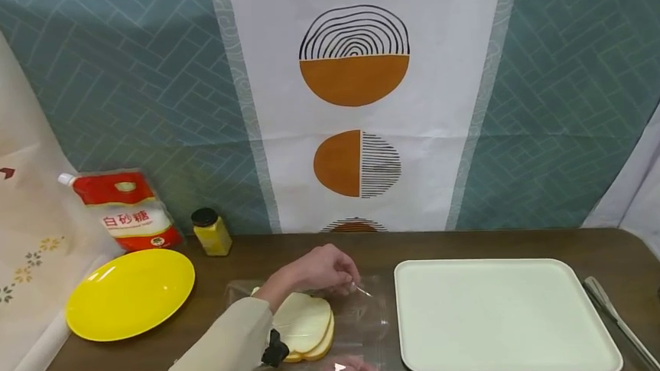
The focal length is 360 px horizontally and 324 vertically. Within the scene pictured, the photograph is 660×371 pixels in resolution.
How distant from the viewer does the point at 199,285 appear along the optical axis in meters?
0.651

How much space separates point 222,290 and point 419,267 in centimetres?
35.6

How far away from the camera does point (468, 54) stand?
0.506m

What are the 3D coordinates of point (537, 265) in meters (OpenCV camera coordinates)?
(0.352, 0.150, 0.579)

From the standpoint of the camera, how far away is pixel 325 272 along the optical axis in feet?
1.645

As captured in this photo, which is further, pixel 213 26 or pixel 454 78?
pixel 454 78

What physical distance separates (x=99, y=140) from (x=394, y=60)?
460 millimetres

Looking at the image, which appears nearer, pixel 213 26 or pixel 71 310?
pixel 213 26

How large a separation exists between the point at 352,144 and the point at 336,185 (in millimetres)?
92

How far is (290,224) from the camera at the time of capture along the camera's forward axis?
2.359 ft

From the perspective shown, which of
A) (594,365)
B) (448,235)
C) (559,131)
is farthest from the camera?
(448,235)

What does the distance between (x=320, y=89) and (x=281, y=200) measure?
0.244 meters

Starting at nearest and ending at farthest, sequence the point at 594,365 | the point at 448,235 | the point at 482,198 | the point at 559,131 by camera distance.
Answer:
the point at 594,365 < the point at 559,131 < the point at 482,198 < the point at 448,235

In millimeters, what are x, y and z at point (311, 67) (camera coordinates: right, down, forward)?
(-24, -178, 520)

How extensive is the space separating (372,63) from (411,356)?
0.463m

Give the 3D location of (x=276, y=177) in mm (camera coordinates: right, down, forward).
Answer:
(-93, -14, 646)

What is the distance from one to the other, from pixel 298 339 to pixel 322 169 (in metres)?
0.313

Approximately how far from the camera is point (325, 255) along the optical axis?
513mm

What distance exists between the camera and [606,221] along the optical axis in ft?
2.173

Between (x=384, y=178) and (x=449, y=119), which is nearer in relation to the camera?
(x=449, y=119)

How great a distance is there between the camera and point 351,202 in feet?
2.243

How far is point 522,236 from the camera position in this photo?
2.305ft

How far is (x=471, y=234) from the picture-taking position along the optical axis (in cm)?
71.5
